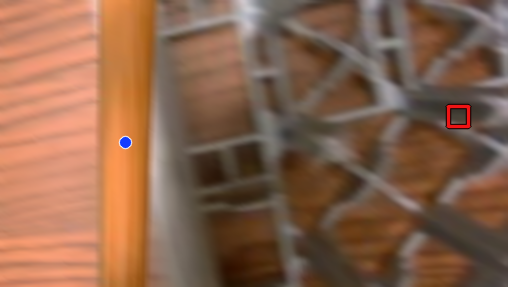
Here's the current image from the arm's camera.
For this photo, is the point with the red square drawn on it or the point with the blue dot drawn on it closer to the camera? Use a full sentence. Out of the point with the red square drawn on it and the point with the blue dot drawn on it, closest to the camera is the point with the blue dot drawn on it.
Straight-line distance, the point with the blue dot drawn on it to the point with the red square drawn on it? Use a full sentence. The real-world distance between the point with the blue dot drawn on it and the point with the red square drawn on it is approximately 0.23 m.
